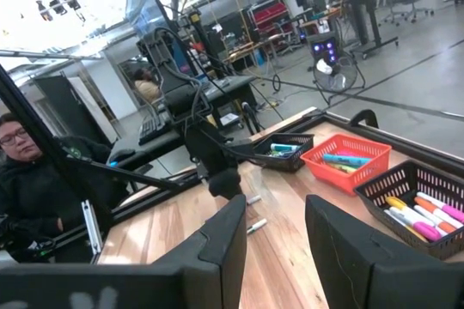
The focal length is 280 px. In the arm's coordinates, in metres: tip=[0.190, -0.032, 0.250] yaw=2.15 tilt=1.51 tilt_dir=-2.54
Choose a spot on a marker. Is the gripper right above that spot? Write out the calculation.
Marker: pixel (457, 215)
Where the gripper would land: below the picture
Gap right in the picture ≈ 0.201 m
Gap up in the picture ≈ 0.216 m
Picture right, in the arm's axes = (cos(yaw), sin(yaw)) = (cos(2.15), sin(2.15)) = (-0.547, 0.837)
Picture up, in the arm's axes = (-sin(yaw), cos(yaw)) = (-0.837, -0.547)
Move = gap right × picture right + gap up × picture up = 0.201 × (-0.547, 0.837) + 0.216 × (-0.837, -0.547) = (-0.291, 0.050) m
Target = tip + move = (0.190, -0.032) + (-0.291, 0.050) = (-0.101, 0.018) m
Length of the move = √((-0.291)² + 0.050²) = 0.295 m
Lined up (within 0.02 m)? 0.295 ≥ 0.02, so no
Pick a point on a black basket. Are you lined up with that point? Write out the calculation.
Black basket: pixel (412, 177)
Where the gripper would land: below the picture
Gap right in the picture ≈ 0.189 m
Gap up in the picture ≈ 0.307 m
Picture right, in the arm's axes = (cos(yaw), sin(yaw)) = (cos(2.15), sin(2.15)) = (-0.547, 0.837)
Picture up, in the arm's axes = (-sin(yaw), cos(yaw)) = (-0.837, -0.547)
Move = gap right × picture right + gap up × picture up = 0.189 × (-0.547, 0.837) + 0.307 × (-0.837, -0.547) = (-0.360, -0.010) m
Target = tip + move = (0.190, -0.032) + (-0.360, -0.010) = (-0.170, -0.042) m
Length of the move = √((-0.360)² + (-0.010)²) = 0.360 m
Lined up (within 0.02 m)? 0.360 ≥ 0.02, so no
